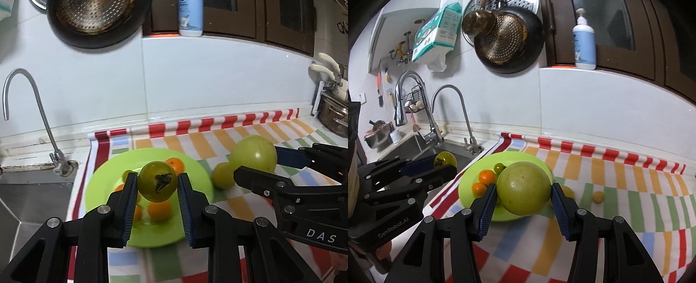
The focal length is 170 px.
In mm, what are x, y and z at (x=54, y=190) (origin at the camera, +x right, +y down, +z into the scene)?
(-266, 114, 305)

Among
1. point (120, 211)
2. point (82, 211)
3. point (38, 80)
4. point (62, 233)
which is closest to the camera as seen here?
point (62, 233)

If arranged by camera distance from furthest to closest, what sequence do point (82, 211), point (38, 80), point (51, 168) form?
1. point (51, 168)
2. point (38, 80)
3. point (82, 211)

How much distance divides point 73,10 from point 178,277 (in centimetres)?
47.3

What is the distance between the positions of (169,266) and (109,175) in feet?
0.666

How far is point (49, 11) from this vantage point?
0.198 metres

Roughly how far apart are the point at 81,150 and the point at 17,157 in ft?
0.779

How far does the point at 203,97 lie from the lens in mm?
446

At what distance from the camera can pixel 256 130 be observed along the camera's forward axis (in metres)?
0.484

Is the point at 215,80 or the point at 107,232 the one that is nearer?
the point at 107,232

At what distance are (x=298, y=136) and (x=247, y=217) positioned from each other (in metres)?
0.374

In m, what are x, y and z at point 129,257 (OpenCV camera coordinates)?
(-0.058, 0.163, 0.195)

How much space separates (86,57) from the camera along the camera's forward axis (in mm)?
311

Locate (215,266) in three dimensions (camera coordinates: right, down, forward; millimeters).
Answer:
(16, 46, 49)

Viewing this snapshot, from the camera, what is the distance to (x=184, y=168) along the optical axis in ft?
1.091

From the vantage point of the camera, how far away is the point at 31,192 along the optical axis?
28.6 cm

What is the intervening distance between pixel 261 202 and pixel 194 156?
0.181m

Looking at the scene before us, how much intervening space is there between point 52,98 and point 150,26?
0.315 meters

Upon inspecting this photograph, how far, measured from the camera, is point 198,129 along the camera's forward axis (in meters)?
0.468

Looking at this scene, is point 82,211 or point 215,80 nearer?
point 82,211

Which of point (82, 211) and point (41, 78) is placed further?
point (41, 78)

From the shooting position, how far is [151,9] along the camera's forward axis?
0.341 meters

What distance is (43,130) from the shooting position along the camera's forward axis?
1.212 ft
